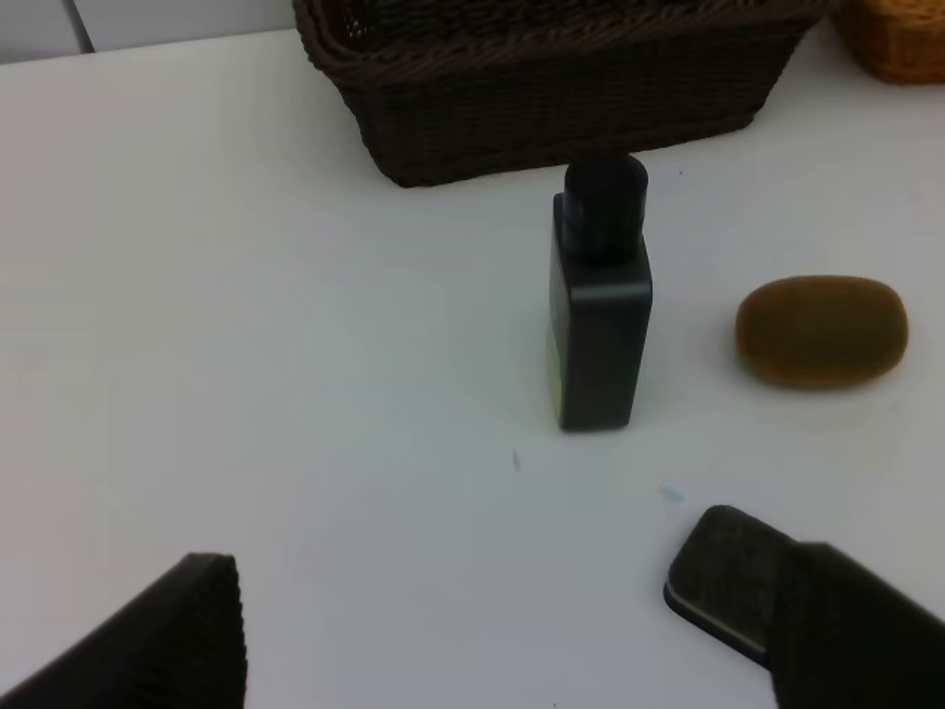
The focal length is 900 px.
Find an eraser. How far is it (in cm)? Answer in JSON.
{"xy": [727, 573], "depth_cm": 39.1}
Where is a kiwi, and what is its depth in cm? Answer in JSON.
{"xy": [823, 333], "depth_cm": 44.0}
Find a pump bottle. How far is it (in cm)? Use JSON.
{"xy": [601, 303], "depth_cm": 36.9}
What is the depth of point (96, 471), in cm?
45.2
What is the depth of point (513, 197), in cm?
55.3
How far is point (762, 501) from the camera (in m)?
0.423
